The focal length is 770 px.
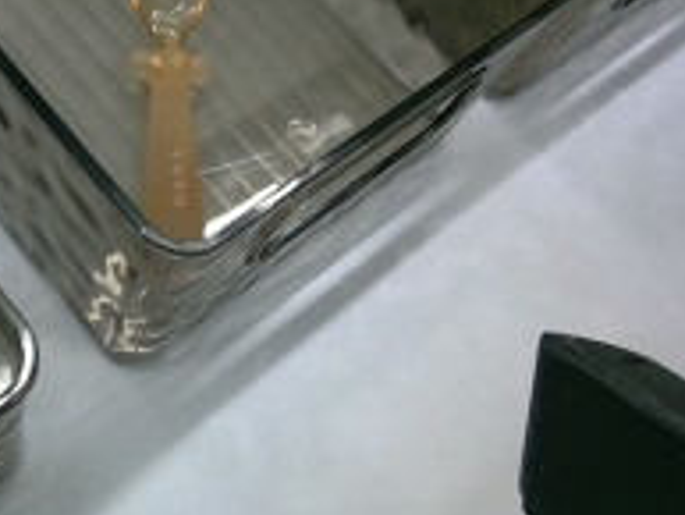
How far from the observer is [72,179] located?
6.11 inches

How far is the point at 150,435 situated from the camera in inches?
8.07

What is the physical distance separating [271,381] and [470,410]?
6.4 centimetres

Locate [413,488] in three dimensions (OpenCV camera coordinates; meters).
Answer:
(0.020, 0.067, 0.228)

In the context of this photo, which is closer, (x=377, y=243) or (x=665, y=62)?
(x=377, y=243)

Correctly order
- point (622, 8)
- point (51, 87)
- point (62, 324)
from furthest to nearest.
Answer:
1. point (622, 8)
2. point (51, 87)
3. point (62, 324)

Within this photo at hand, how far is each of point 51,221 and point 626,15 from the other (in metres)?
0.25

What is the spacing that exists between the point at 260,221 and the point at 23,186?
0.07 m

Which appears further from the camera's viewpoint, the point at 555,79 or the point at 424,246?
the point at 555,79

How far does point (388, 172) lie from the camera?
247 millimetres

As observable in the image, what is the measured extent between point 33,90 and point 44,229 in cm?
4.8

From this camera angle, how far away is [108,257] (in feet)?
0.55

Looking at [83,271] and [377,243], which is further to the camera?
[377,243]

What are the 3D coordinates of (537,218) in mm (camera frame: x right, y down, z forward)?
(66, -13, 290)

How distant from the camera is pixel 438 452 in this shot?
9.27 inches

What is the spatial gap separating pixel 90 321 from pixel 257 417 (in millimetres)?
55

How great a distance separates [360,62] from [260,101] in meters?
0.04

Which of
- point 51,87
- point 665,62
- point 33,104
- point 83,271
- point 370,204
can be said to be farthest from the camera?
point 665,62

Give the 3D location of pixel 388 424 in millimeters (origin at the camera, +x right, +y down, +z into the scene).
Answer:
(13, 50, 233)

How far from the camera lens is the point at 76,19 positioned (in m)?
0.26

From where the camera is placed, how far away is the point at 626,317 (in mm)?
285

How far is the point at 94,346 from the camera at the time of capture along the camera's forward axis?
0.687 ft

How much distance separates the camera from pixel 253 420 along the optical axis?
218 millimetres
